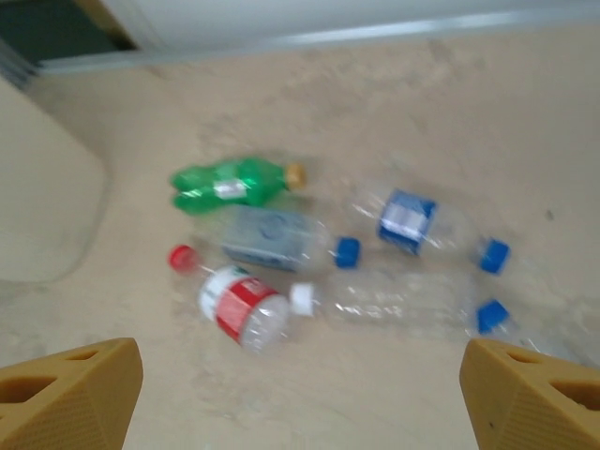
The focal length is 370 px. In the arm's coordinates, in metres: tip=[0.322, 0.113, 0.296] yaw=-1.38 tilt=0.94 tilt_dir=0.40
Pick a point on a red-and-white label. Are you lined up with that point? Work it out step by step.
Red-and-white label: at (243, 305)
Going straight down, the gripper lands at: (384, 385)
Gap right in the image ≈ -0.115 m
Gap up in the image ≈ 0.067 m
Image right, in the arm's axes = (cos(yaw), sin(yaw)) = (cos(-1.38), sin(-1.38)) = (0.190, -0.982)
Image up, in the arm's axes = (-sin(yaw), cos(yaw)) = (0.982, 0.190)
Move = gap right × image right + gap up × image up = -0.115 × (0.190, -0.982) + 0.067 × (0.982, 0.190) = (0.044, 0.126) m
Target = tip + move = (0.322, 0.113) + (0.044, 0.126) = (0.366, 0.239) m
Length of the move = √(0.044² + 0.126²) = 0.133 m
Lined up (within 0.02 m)? 0.133 ≥ 0.02, so no
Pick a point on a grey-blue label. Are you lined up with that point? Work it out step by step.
Grey-blue label: at (271, 239)
Going straight down, the gripper lands at: (384, 385)
Gap right in the image ≈ -0.097 m
Gap up in the image ≈ 0.136 m
Image right, in the arm's axes = (cos(yaw), sin(yaw)) = (cos(-1.38), sin(-1.38)) = (0.190, -0.982)
Image up, in the arm's axes = (-sin(yaw), cos(yaw)) = (0.982, 0.190)
Move = gap right × image right + gap up × image up = -0.097 × (0.190, -0.982) + 0.136 × (0.982, 0.190) = (0.115, 0.121) m
Target = tip + move = (0.322, 0.113) + (0.115, 0.121) = (0.437, 0.234) m
Length of the move = √(0.115² + 0.121²) = 0.167 m
Lined up (within 0.02 m)? 0.167 ≥ 0.02, so no
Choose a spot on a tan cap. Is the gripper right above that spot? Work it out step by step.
Tan cap: at (295, 175)
Going straight down, the gripper lands at: (384, 385)
Gap right in the image ≈ -0.075 m
Gap up in the image ≈ 0.214 m
Image right, in the arm's axes = (cos(yaw), sin(yaw)) = (cos(-1.38), sin(-1.38)) = (0.190, -0.982)
Image up, in the arm's axes = (-sin(yaw), cos(yaw)) = (0.982, 0.190)
Move = gap right × image right + gap up × image up = -0.075 × (0.190, -0.982) + 0.214 × (0.982, 0.190) = (0.196, 0.114) m
Target = tip + move = (0.322, 0.113) + (0.196, 0.114) = (0.518, 0.227) m
Length of the move = √(0.196² + 0.114²) = 0.227 m
Lined up (within 0.02 m)? 0.227 ≥ 0.02, so no
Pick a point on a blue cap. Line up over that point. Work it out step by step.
Blue cap: at (348, 252)
Going straight down, the gripper lands at: (384, 385)
Gap right in the image ≈ -0.021 m
Gap up in the image ≈ 0.118 m
Image right, in the arm's axes = (cos(yaw), sin(yaw)) = (cos(-1.38), sin(-1.38)) = (0.190, -0.982)
Image up, in the arm's axes = (-sin(yaw), cos(yaw)) = (0.982, 0.190)
Move = gap right × image right + gap up × image up = -0.021 × (0.190, -0.982) + 0.118 × (0.982, 0.190) = (0.112, 0.043) m
Target = tip + move = (0.322, 0.113) + (0.112, 0.043) = (0.434, 0.156) m
Length of the move = √(0.112² + 0.043²) = 0.120 m
Lined up already (within 0.02 m)? 0.120 ≥ 0.02, so no
